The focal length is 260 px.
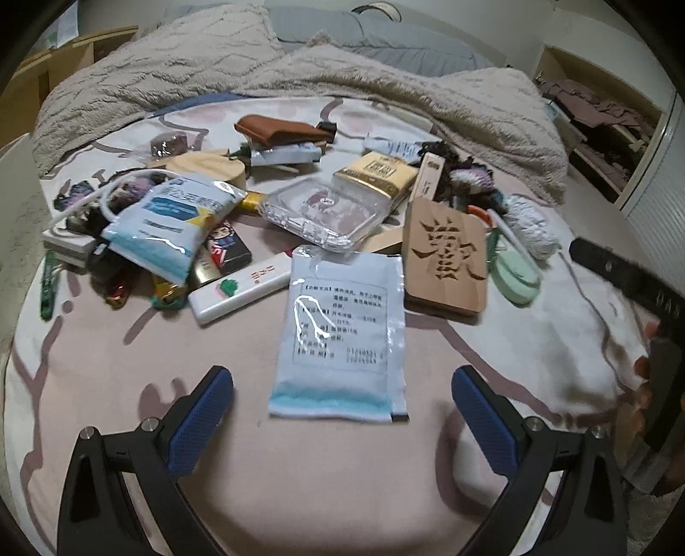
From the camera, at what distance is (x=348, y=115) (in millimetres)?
319

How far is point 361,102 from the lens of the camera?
326mm

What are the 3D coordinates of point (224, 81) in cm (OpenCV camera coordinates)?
(-23.5, -43.4, 36.6)

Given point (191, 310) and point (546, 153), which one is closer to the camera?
point (191, 310)

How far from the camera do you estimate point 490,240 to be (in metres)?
0.189

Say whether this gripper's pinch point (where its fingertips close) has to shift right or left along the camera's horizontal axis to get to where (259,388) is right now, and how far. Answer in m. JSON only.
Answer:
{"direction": "left", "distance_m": 0.038}

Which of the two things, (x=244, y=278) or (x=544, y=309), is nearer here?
(x=244, y=278)

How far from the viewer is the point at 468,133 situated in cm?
34.4

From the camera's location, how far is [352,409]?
4.59 inches

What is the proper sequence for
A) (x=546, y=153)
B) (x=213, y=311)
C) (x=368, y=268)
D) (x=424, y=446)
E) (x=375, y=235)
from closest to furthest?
(x=424, y=446), (x=213, y=311), (x=368, y=268), (x=375, y=235), (x=546, y=153)

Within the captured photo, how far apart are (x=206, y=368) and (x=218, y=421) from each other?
0.118 ft

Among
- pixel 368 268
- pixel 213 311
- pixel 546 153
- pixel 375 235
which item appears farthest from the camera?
pixel 546 153

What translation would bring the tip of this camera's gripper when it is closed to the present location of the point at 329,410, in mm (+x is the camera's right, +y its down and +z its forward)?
(-5, 20, -16)

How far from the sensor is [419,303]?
0.161m

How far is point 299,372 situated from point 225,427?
4.5 cm

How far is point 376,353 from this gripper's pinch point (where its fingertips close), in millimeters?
20

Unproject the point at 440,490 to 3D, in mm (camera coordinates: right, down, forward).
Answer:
(49, 96, 95)

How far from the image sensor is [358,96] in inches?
13.30

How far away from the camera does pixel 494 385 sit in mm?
134

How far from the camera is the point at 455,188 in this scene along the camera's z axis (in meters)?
0.228

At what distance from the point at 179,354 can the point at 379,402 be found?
10.6 centimetres

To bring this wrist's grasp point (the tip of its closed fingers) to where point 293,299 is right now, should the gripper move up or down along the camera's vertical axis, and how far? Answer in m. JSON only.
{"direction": "up", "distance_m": 0.032}

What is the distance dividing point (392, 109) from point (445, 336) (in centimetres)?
36.4

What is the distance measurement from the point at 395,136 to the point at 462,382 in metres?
0.350

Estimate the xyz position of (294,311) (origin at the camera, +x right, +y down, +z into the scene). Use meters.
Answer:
(-0.024, 0.009, 0.135)

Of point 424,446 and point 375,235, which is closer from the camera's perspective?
point 424,446

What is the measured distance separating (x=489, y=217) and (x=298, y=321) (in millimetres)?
198
